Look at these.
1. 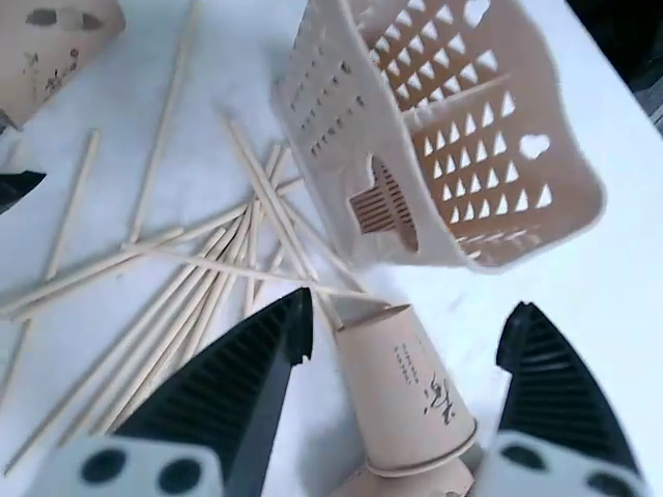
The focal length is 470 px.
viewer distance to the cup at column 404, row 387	25.5 centimeters
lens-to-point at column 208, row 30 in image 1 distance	31.6 centimeters
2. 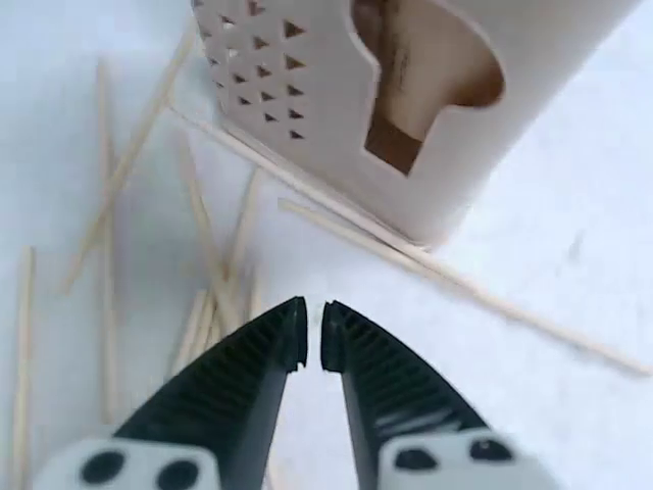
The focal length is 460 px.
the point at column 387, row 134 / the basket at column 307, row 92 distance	3.4 centimeters
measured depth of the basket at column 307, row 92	17.3 centimeters
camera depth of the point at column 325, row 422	20.0 centimeters
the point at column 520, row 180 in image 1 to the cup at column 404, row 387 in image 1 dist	12.4 centimeters
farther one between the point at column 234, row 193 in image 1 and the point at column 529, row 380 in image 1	the point at column 234, row 193 in image 1
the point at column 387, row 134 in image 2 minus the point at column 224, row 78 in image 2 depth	-3.3 centimeters
